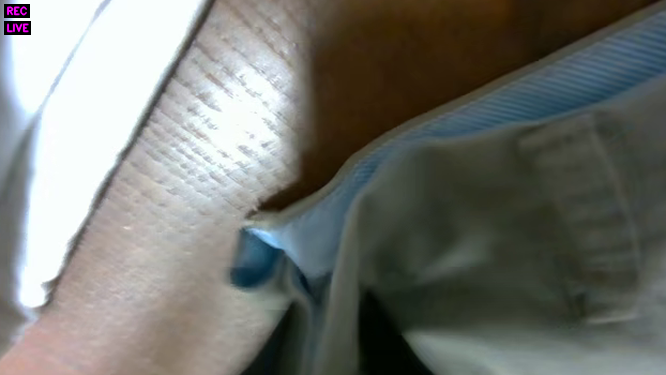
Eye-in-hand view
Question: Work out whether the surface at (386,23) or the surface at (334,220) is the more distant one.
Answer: the surface at (334,220)

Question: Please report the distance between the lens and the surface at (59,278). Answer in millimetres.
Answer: 105 mm

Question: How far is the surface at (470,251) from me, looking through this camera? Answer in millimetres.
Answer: 82 mm

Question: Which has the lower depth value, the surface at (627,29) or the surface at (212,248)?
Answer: the surface at (627,29)

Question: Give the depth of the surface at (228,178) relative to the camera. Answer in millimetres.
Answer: 81 mm

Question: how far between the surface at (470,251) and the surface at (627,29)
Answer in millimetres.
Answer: 51 mm

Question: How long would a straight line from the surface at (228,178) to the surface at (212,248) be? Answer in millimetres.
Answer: 23 mm

